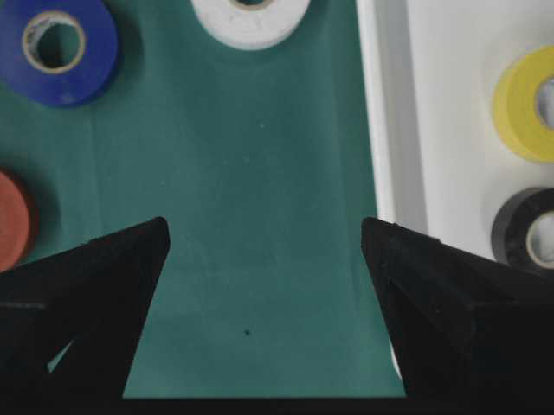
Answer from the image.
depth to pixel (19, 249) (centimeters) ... 33.7
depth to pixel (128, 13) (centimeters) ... 34.9
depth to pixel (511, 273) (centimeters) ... 10.2
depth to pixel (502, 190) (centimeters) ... 36.7
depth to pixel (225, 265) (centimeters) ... 36.1
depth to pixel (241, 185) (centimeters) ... 35.9
